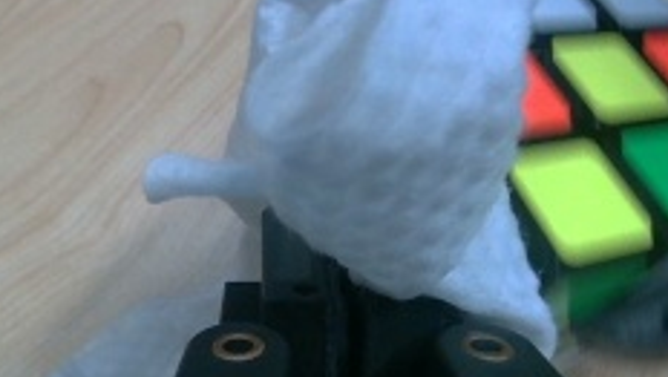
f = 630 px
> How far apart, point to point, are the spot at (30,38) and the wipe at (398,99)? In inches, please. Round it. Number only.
8
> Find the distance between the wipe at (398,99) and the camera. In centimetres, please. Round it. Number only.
6
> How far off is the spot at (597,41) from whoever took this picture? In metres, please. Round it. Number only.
0.16
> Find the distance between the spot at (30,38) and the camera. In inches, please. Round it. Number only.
9
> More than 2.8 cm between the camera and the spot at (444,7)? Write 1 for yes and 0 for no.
1
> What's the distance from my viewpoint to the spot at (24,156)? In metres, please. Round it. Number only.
0.19
